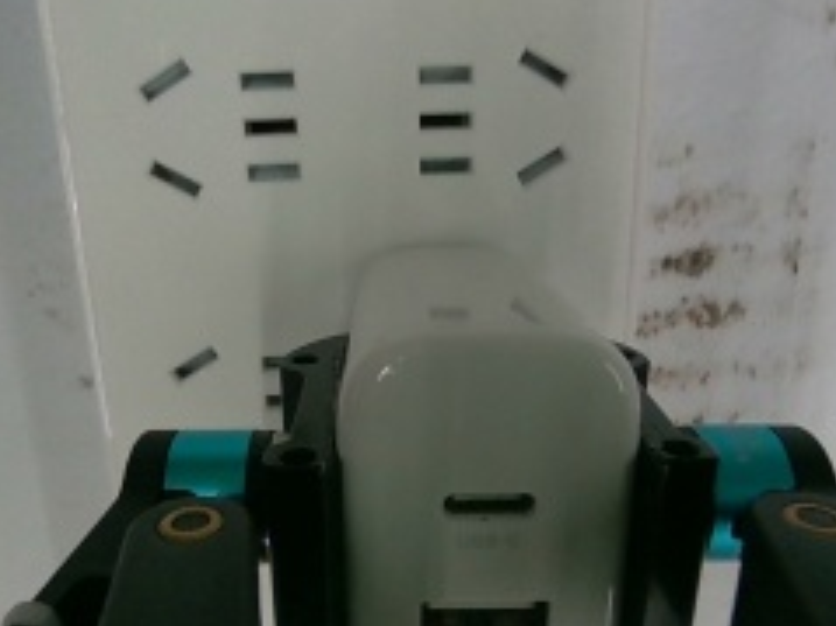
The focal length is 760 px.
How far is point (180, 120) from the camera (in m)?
0.108
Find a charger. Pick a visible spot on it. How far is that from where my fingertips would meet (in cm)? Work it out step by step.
Where the fingertips would meet: pixel (436, 396), depth ≈ 11.2 cm
Charger: pixel (487, 407), depth ≈ 7.5 cm
Ahead = object depth - fingertip depth = 7.5 - 11.2 = -3.7 cm
Right of the fingertips ≈ 0.2 cm
Down from the fingertips ≈ -0.1 cm
Straight-line distance = √(ahead² + right² + down²) = √((-3.7)² + 0.2² + (-0.1)²) = 3.7 cm
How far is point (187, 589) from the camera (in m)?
0.062
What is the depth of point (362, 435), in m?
0.076
